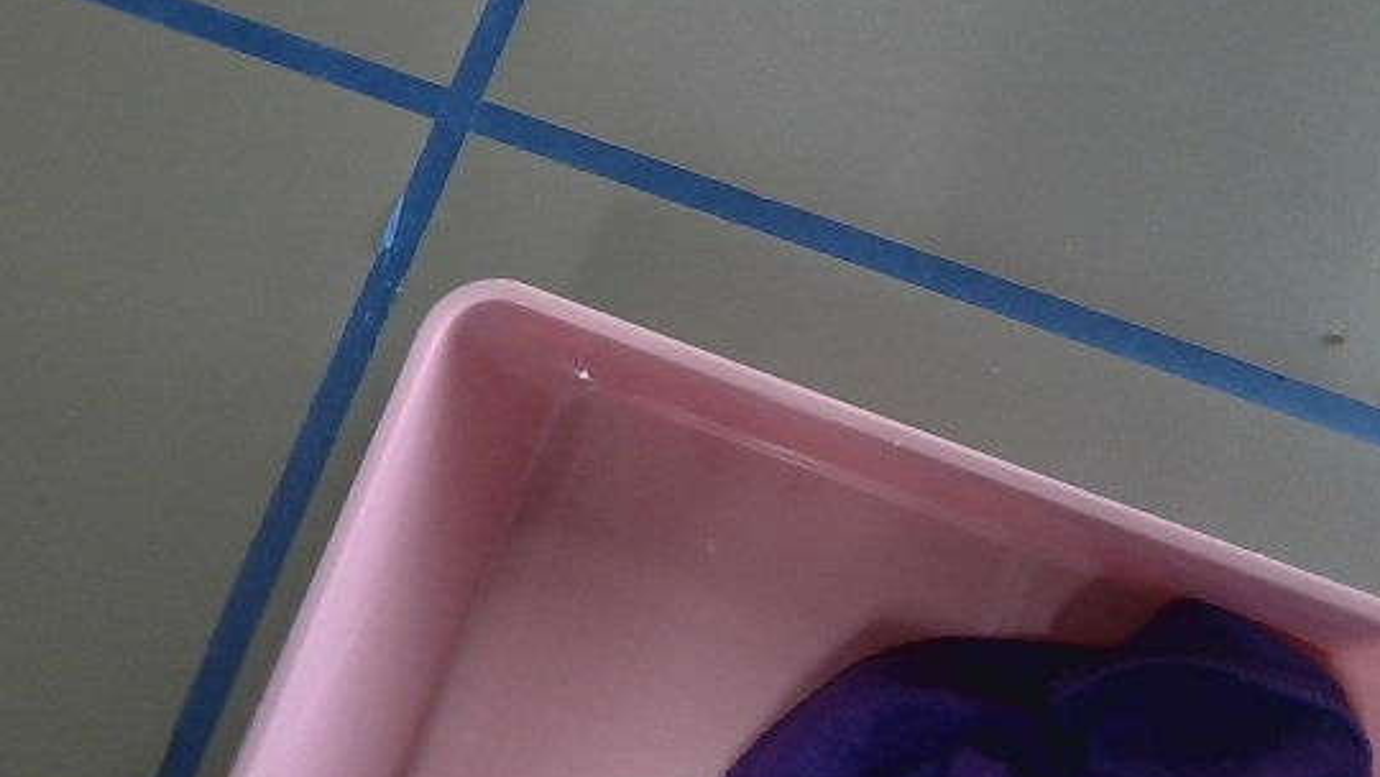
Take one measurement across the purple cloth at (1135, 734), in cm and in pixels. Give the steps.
True size: about 15.4 cm
Edge pixels: (762, 734), (1363, 734)
Apparent size = 1363 - 762 = 601 px
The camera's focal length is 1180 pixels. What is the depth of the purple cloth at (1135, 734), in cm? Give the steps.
Distance = focal length * true size / apparent size = 1180 * 15.4 / 601 = 30.2 cm
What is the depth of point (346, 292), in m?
0.333
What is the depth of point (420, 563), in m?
0.263
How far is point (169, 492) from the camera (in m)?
0.320
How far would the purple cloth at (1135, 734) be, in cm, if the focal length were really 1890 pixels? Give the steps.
Distance = focal length * true size / apparent size = 1890 * 15.4 / 601 = 48.4 cm
